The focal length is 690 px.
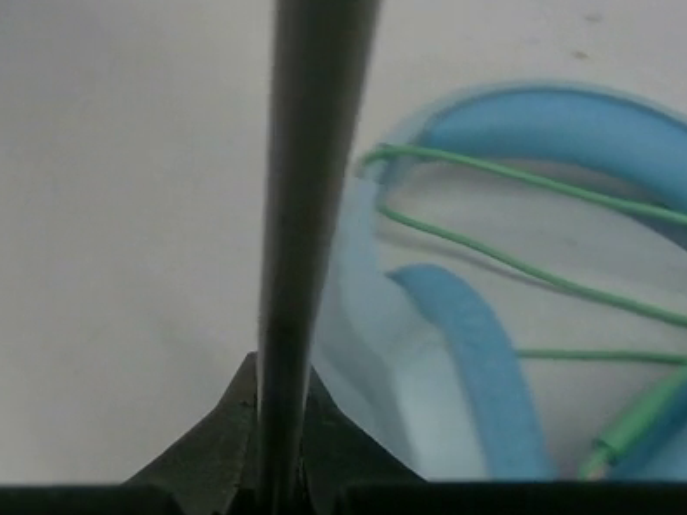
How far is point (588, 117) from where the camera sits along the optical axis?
0.295 meters

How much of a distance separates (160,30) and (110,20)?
0.118 feet

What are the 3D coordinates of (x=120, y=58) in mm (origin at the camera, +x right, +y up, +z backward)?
(-132, 118, -395)

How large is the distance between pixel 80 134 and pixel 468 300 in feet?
0.831

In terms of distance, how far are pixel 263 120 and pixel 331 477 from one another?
305 mm

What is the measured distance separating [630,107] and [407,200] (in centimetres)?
10.4

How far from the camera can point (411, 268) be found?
248mm

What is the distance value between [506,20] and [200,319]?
0.232m

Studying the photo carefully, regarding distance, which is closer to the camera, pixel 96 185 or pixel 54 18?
pixel 96 185

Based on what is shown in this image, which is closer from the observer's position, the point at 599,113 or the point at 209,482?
the point at 209,482

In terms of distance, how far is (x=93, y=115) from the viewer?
378mm

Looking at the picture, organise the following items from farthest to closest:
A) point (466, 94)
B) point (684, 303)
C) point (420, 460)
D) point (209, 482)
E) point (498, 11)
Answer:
1. point (498, 11)
2. point (684, 303)
3. point (466, 94)
4. point (420, 460)
5. point (209, 482)

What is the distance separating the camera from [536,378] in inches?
11.65

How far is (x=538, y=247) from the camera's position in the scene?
321 mm

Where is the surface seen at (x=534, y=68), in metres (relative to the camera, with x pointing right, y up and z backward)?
(0.099, 0.098, -0.367)

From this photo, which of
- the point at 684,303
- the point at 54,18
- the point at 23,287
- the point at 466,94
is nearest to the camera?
the point at 466,94

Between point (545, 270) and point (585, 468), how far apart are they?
0.412 ft

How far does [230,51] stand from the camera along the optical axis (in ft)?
1.281

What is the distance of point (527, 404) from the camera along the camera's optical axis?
0.676ft

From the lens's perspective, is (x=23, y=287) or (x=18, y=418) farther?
(x=23, y=287)

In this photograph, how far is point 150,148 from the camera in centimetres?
36.4

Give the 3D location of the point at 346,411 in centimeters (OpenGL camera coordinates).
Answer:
(0.1, -5.0, -22.3)

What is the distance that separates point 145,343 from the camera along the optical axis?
31.4 centimetres
